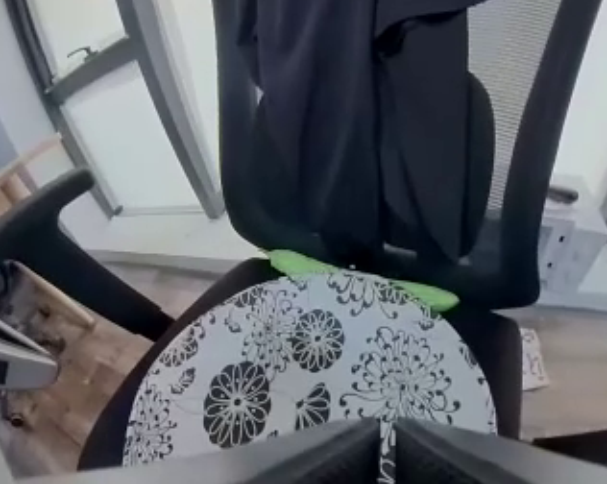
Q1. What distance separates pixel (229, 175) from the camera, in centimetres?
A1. ~44.3 cm.

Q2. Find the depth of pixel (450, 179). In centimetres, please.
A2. ~25.3 cm.

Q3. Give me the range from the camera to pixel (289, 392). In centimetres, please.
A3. ~30.0 cm.

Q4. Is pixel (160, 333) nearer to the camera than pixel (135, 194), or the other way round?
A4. Pixel (160, 333).

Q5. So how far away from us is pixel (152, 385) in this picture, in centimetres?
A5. ~33.3 cm.

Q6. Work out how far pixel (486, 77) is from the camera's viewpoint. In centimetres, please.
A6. ~22.0 cm.

